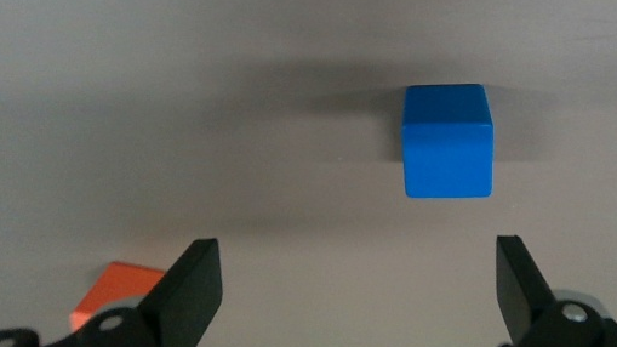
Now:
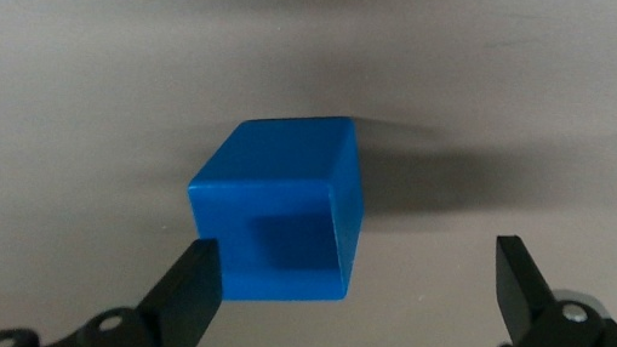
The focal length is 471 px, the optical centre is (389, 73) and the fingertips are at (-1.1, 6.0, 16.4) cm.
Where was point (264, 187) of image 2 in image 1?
[451, 126]
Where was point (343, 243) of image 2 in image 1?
[492, 162]
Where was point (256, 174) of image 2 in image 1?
[442, 119]
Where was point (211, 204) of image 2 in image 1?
[416, 136]
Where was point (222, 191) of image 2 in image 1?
[423, 129]
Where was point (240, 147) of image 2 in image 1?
[420, 103]
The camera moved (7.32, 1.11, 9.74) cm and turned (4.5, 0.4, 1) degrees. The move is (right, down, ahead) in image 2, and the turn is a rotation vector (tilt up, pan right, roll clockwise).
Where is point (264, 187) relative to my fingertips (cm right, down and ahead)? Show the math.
Same point in image 1: (451, 126)
Lens distortion: small
Without the rotation = (451, 126) rotated by (-4.5, -0.4, -1) degrees = (450, 163)
Parallax in x = 450 - 264 = 186 px
Pixels from centre = 450 - 389 = 61 px
Depth = (focal length * move right - pixels from centre * move ahead) / parallax = (471 * 7.32 - 61 * 9.74) / 186 = (3447.72 - 594.14) / 186 = 2853.58 / 186 = 15.3 cm
Right of the camera = (x - centre x) * depth / focal length = (264 - 389) * 15.3 / 471 = -4.1 cm
Down from the camera = (y - centre y) * depth / focal length = (187 - 73) * 15.3 / 471 = 3.7 cm
Offset = (right, down, depth) - fingertips = (-4.1, 3.7, 15.3) - (-1.1, 6.0, 16.4) = (-3.0, -2.3, -1.1) cm
Would closing now pinch that exact spot? no
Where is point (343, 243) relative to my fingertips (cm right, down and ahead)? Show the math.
Same point in image 1: (492, 162)
Lens distortion: small
Without the rotation = (492, 162) rotated by (-4.5, -0.4, -1) degrees = (492, 199)
Parallax in x = 492 - 343 = 149 px
Pixels from centre = 492 - 389 = 103 px
Depth = (focal length * move right - pixels from centre * move ahead) / parallax = (471 * 7.32 - 103 * 9.74) / 149 = (3447.72 - 1003.22) / 149 = 2444.5 / 149 = 16.4 cm
Right of the camera = (x - centre x) * depth / focal length = (343 - 389) * 16.4 / 471 = -1.6 cm
Down from the camera = (y - centre y) * depth / focal length = (243 - 73) * 16.4 / 471 = 5.9 cm
Offset = (right, down, depth) - fingertips = (-1.6, 5.9, 16.4) - (-1.1, 6.0, 16.4) = (-0.5, -0.1, 0.0) cm
Would closing now pinch that exact spot? yes
